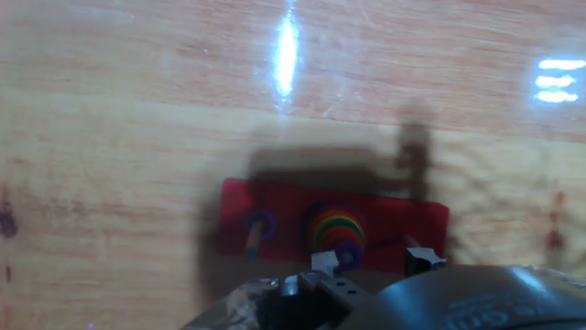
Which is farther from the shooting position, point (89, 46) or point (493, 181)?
point (493, 181)

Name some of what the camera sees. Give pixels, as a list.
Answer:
- small purple ring (259, 223)

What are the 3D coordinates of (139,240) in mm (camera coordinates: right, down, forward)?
(-126, 58, 330)

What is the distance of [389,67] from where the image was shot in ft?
1.050

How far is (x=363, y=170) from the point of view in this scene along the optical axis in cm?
33.1

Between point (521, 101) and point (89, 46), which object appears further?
point (521, 101)

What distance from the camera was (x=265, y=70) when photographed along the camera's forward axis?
1.036 feet

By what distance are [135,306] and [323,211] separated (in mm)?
171

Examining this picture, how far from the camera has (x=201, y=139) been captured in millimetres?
321

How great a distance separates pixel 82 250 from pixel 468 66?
334 mm

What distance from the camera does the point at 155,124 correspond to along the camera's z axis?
0.317 metres

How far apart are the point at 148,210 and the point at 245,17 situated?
0.166 meters

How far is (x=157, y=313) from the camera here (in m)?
0.339

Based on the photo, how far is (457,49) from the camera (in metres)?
0.321

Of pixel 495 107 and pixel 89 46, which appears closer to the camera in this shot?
pixel 89 46

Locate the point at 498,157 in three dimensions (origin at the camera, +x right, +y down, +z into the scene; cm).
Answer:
(16.0, -0.8, 33.4)

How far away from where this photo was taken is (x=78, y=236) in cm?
32.7

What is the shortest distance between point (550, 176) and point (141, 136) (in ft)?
1.075
